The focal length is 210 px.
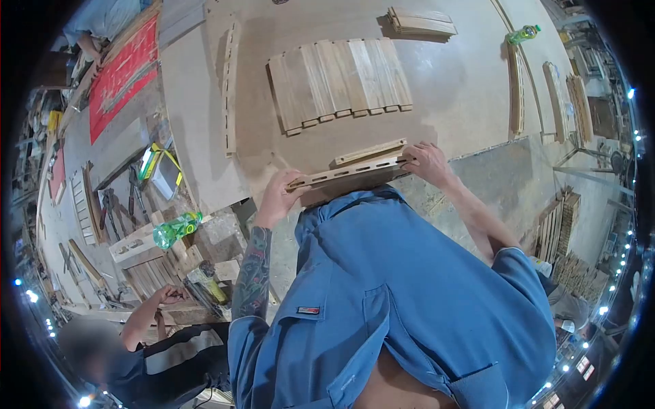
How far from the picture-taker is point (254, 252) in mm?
394

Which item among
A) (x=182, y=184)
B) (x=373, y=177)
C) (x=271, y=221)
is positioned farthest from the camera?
(x=182, y=184)

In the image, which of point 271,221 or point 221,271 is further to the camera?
point 221,271

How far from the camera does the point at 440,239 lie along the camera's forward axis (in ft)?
1.033

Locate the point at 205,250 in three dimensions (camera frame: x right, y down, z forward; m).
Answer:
(-0.467, 0.166, 0.654)

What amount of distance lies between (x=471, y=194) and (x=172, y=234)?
2.254ft

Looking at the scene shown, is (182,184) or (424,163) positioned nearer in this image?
(424,163)

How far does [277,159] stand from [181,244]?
0.485m

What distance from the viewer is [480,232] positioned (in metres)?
0.340

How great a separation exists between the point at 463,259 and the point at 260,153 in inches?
20.20

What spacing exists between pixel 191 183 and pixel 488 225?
806 mm

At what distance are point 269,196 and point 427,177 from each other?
35.2cm

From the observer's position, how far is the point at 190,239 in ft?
2.085

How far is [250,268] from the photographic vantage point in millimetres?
379

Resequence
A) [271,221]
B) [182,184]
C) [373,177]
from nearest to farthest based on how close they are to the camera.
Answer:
[271,221], [373,177], [182,184]

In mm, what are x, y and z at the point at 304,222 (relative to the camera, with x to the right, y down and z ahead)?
(-79, 49, 597)

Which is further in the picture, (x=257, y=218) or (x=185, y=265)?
(x=185, y=265)

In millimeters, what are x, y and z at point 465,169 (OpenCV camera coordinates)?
(1132, -312, 1508)

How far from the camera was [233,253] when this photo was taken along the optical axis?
66.6 centimetres

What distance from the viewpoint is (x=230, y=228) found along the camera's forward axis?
2.096 ft

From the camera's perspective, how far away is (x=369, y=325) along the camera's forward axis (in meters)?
0.180

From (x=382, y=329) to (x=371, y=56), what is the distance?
2.039 ft

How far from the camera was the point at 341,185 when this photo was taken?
54.0 cm
